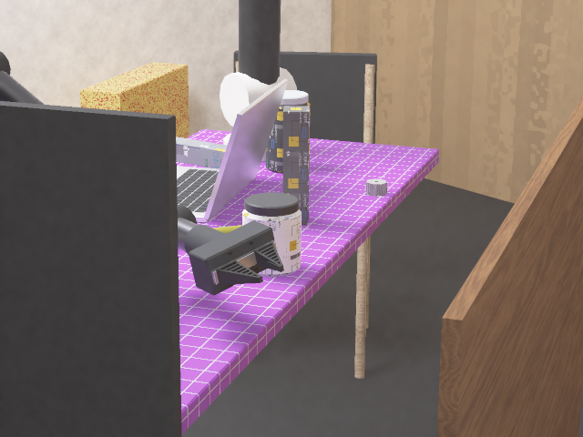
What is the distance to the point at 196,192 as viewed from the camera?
7.463ft

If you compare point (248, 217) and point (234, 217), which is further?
point (234, 217)

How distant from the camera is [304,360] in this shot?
3777mm

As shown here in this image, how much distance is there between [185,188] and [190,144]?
22.8 cm

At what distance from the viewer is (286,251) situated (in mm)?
1877

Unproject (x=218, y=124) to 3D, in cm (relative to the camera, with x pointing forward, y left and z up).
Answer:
(572.5, 32.2, 41.4)

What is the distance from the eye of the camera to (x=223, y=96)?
255.7cm

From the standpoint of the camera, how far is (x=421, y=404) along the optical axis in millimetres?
3491

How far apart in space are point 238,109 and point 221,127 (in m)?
3.234

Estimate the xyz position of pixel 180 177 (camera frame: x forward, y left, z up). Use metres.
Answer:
(2.365, 0.201, 0.074)

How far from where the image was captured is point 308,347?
386.9cm

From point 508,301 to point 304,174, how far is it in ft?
2.044

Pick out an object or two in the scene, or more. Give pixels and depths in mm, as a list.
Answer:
- box (297, 156): 2099 mm

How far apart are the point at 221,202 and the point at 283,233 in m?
0.345

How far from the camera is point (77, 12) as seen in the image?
16.868 ft

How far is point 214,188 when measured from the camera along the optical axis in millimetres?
2118

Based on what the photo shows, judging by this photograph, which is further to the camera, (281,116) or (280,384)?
(280,384)

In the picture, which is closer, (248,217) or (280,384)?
(248,217)
